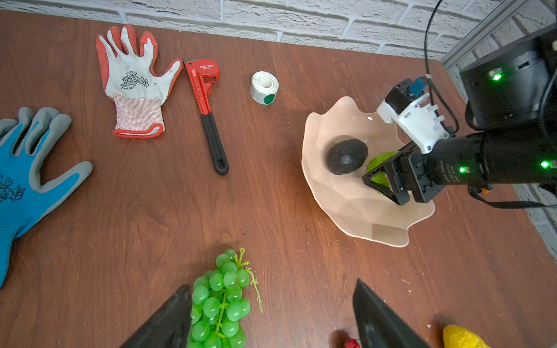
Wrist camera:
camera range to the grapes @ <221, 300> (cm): 22.9
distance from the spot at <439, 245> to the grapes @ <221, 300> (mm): 428
